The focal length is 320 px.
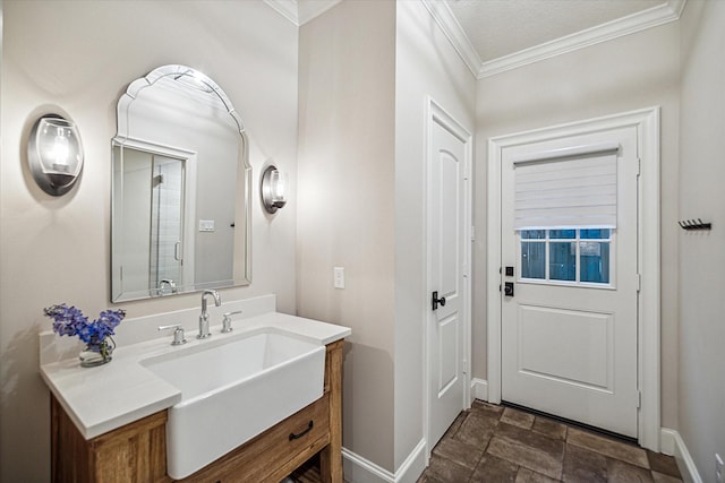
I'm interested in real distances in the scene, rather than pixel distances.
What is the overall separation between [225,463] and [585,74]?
310 cm

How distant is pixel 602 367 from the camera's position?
2.24 m

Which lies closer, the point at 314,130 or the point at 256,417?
the point at 256,417

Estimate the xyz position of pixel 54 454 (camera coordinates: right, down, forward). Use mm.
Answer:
(-1078, 746, 1110)

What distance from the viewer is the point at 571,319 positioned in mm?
2350

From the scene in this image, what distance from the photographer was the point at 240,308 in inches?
68.3

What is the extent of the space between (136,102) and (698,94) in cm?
273

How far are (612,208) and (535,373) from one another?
135cm

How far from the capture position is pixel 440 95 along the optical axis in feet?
6.84

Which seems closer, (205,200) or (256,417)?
(256,417)

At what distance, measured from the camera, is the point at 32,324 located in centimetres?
110

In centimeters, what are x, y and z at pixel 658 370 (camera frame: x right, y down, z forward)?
(191, 83, 204)

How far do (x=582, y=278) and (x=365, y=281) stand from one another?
1706 millimetres

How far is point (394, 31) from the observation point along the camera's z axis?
1.63 meters

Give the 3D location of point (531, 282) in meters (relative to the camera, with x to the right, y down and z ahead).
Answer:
(1.34, 0.32, 2.50)

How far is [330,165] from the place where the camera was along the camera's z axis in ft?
6.27

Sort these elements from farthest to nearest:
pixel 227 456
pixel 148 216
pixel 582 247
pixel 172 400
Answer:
pixel 582 247 > pixel 148 216 > pixel 227 456 > pixel 172 400

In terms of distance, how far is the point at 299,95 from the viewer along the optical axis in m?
2.09

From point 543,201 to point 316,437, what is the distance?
2217mm

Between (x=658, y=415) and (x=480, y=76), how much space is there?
2.77 metres

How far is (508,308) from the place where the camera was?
2.59 metres

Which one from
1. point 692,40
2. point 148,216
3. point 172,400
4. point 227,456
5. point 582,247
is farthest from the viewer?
point 582,247

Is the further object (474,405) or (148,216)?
(474,405)
